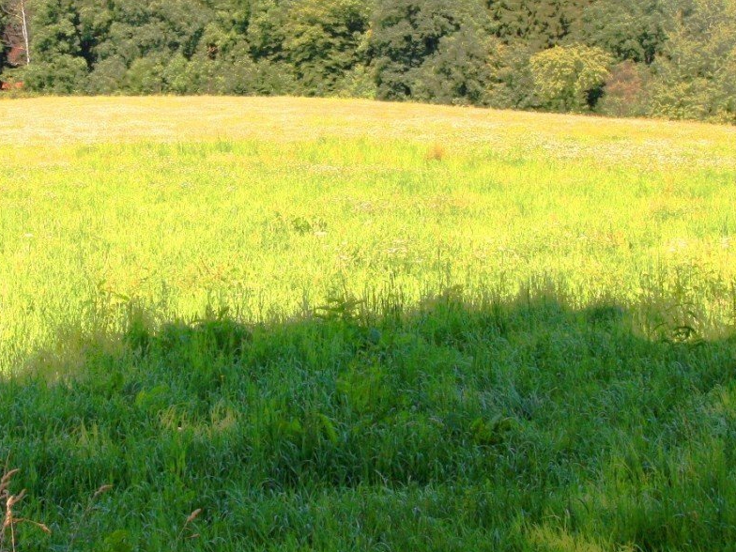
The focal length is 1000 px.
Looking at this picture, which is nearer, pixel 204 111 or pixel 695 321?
pixel 695 321

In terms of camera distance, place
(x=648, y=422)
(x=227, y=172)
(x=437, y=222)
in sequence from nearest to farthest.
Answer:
(x=648, y=422)
(x=437, y=222)
(x=227, y=172)

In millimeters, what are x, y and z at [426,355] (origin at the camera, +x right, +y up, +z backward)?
(370, -539, -7268)

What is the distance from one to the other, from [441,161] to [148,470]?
20441 mm

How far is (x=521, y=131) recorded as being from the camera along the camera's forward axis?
3731 cm

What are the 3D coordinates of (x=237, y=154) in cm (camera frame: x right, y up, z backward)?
(-350, 326, -2657)

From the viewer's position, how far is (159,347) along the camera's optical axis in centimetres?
724

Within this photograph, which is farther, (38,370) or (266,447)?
(38,370)

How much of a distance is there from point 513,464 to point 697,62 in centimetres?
8310

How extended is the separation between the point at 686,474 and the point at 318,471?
5.73 feet

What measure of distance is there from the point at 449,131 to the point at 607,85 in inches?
1979

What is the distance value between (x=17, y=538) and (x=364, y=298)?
5.25 m

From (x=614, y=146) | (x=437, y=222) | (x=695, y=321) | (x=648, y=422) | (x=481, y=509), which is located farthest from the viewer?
(x=614, y=146)

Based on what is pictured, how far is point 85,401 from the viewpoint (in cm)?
600

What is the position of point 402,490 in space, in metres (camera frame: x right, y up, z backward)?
(0.14, -1.03, -5.09)

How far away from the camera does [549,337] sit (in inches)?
313

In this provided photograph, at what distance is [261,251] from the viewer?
1195cm

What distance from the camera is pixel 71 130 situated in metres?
37.4

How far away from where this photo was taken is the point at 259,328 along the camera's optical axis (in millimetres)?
7942

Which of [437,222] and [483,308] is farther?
[437,222]

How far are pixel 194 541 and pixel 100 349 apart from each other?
3087 millimetres

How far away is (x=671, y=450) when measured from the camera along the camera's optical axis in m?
5.63

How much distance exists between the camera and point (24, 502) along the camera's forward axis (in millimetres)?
4547
